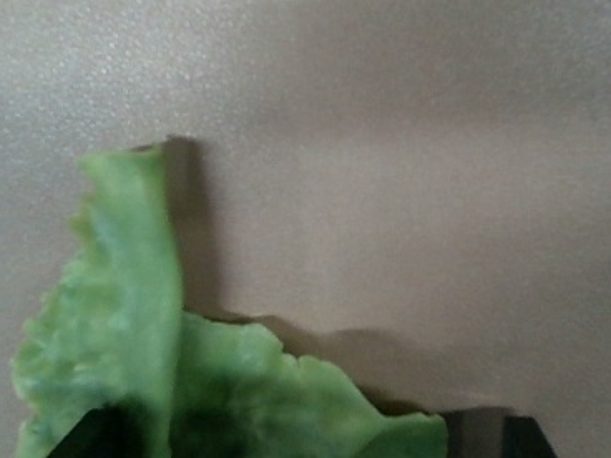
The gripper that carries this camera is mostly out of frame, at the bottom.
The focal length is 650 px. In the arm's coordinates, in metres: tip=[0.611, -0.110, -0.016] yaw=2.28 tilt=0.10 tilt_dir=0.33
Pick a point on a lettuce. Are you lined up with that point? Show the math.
Lettuce: at (233, 435)
Going straight down, the gripper lands at: (313, 446)
Error right in the picture ≈ -0.016 m
Error up in the picture ≈ 0.014 m
Picture right, in the arm's axes = (cos(yaw), sin(yaw)) = (cos(2.28), sin(2.28)) = (-0.651, 0.759)
Picture up, in the arm's axes = (-sin(yaw), cos(yaw)) = (-0.759, -0.651)
Move = error right · picture right + error up · picture up = -0.016 · (-0.651, 0.759) + 0.014 · (-0.759, -0.651) = (0.000, -0.021) m
New position = tip + move = (0.611, -0.110) + (0.000, -0.021) = (0.611, -0.131) m
Distance to move = √(0.000² + (-0.021)²) = 0.021 m
Lined up (within 0.02 m)? 0.021 ≥ 0.02, so no
